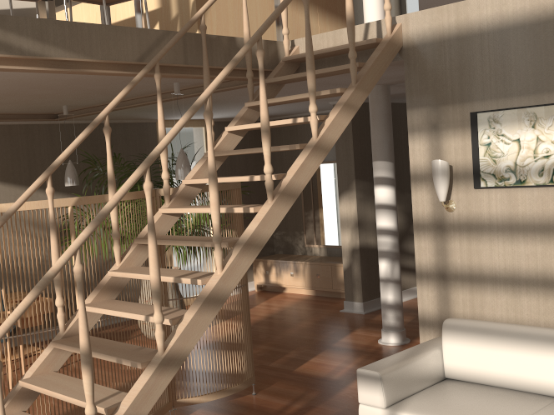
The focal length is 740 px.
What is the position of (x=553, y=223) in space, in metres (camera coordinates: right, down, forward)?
(1.65, 0.10, 4.48)

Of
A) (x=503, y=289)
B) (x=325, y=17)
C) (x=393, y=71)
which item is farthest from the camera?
(x=325, y=17)

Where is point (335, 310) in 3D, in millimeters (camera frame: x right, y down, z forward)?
(682, 1199, 8632)

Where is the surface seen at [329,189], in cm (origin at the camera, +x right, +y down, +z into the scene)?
(69, -24, 992)

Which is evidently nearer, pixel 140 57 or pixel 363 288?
pixel 140 57

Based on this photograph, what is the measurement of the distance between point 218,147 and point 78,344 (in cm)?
173

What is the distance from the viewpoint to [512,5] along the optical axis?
14.9 feet

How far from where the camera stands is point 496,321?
479cm

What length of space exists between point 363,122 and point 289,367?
3.21 m

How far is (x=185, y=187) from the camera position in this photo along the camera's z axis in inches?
192

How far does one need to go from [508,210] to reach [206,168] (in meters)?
1.97

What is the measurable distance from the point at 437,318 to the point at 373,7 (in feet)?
10.0

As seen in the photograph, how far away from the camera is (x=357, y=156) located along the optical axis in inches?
328

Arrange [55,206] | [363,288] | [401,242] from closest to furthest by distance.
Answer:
[55,206]
[363,288]
[401,242]

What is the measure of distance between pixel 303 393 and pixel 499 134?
7.91 ft

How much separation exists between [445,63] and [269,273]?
562 cm

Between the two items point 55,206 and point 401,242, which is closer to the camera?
point 55,206

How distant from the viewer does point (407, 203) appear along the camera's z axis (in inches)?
356

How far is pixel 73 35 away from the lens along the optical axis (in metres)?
4.42

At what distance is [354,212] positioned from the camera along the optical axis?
328 inches

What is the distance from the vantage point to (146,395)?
11.4ft

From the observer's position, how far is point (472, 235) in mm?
4850

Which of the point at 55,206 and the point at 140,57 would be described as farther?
the point at 140,57
